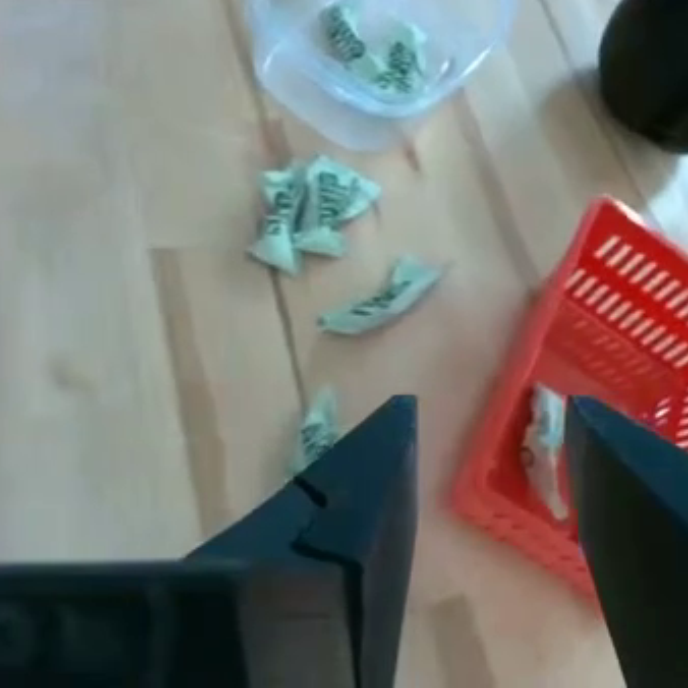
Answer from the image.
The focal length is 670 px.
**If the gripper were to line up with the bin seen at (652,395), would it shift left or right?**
Right

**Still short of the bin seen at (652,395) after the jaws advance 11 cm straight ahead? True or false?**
True

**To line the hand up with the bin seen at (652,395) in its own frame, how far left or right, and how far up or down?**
9.1 cm right, 9.5 cm down

